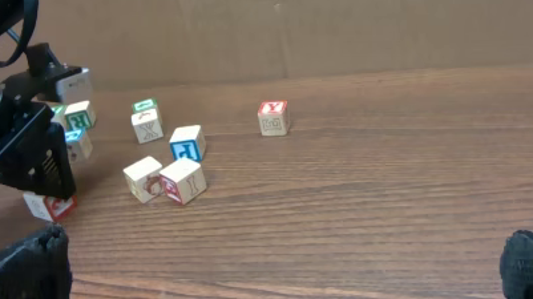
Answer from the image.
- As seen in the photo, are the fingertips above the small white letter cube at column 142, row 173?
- No.
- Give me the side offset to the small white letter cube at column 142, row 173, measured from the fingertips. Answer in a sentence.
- The left/right displacement of the small white letter cube at column 142, row 173 relative to the tool tip is 15.4 cm left.
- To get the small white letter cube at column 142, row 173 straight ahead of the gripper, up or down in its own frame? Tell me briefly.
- Move down.
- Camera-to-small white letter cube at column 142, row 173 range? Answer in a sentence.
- The small white letter cube at column 142, row 173 lies at roughly 42.5 cm from the camera.
